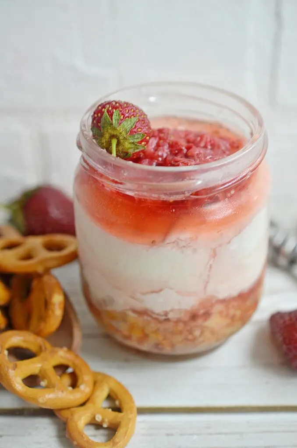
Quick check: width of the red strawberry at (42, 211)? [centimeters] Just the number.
2.4

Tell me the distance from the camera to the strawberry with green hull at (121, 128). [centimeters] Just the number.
26.8

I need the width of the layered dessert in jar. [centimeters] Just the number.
6.9

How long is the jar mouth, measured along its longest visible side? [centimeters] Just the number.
6.8

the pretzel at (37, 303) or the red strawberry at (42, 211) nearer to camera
pretzel

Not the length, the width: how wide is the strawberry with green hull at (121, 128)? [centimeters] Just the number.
2.2

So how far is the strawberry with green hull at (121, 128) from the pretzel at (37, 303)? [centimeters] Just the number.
8.4

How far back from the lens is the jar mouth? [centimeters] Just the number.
26.2

